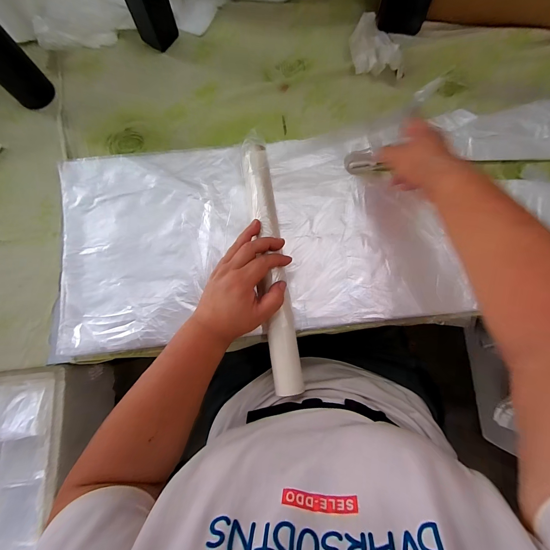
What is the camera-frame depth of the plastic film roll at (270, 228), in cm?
39.9
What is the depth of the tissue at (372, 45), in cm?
49.3
